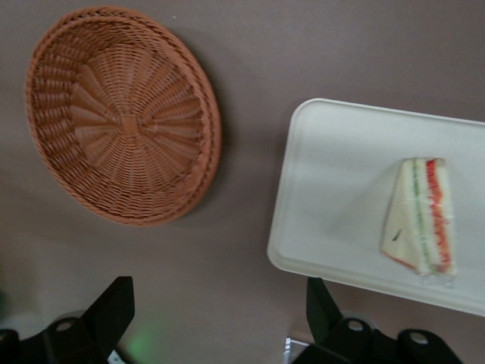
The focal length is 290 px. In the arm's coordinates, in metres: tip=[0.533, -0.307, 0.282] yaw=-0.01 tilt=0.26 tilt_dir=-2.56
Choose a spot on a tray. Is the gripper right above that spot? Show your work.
Tray: pixel (333, 189)
Where the gripper would land: (276, 163)
Gap right in the image ≈ 0.082 m
Gap up in the image ≈ -0.034 m
Image right, in the arm's axes = (cos(yaw), sin(yaw)) = (cos(-0.01), sin(-0.01)) = (1.000, -0.010)
Image up, in the arm's axes = (-sin(yaw), cos(yaw)) = (0.010, 1.000)
Move = gap right · image right + gap up · image up = 0.082 · (1.000, -0.010) + (-0.034) · (0.010, 1.000) = (0.082, -0.035) m
Target = tip + move = (0.533, -0.307) + (0.082, -0.035) = (0.615, -0.342) m
Distance to move = √(0.082² + (-0.035)²) = 0.089 m
Lined up (within 0.02 m)? 0.089 ≥ 0.02, so no
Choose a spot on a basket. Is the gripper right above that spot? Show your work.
Basket: pixel (121, 114)
Where the gripper would land: (276, 163)
Gap right in the image ≈ -0.228 m
Gap up in the image ≈ 0.070 m
Image right, in the arm's axes = (cos(yaw), sin(yaw)) = (cos(-0.01), sin(-0.01)) = (1.000, -0.010)
Image up, in the arm's axes = (-sin(yaw), cos(yaw)) = (0.010, 1.000)
Move = gap right · image right + gap up · image up = -0.228 · (1.000, -0.010) + 0.070 · (0.010, 1.000) = (-0.227, 0.072) m
Target = tip + move = (0.533, -0.307) + (-0.227, 0.072) = (0.306, -0.235) m
Distance to move = √((-0.227)² + 0.072²) = 0.238 m
Lined up (within 0.02 m)? 0.238 ≥ 0.02, so no
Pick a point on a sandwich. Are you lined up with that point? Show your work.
Sandwich: pixel (420, 215)
Where the gripper would land: (276, 163)
Gap right in the image ≈ 0.178 m
Gap up in the image ≈ -0.042 m
Image right, in the arm's axes = (cos(yaw), sin(yaw)) = (cos(-0.01), sin(-0.01)) = (1.000, -0.010)
Image up, in the arm's axes = (-sin(yaw), cos(yaw)) = (0.010, 1.000)
Move = gap right · image right + gap up · image up = 0.178 · (1.000, -0.010) + (-0.042) · (0.010, 1.000) = (0.178, -0.044) m
Target = tip + move = (0.533, -0.307) + (0.178, -0.044) = (0.711, -0.351) m
Distance to move = √(0.178² + (-0.044)²) = 0.183 m
Lined up (within 0.02 m)? 0.183 ≥ 0.02, so no
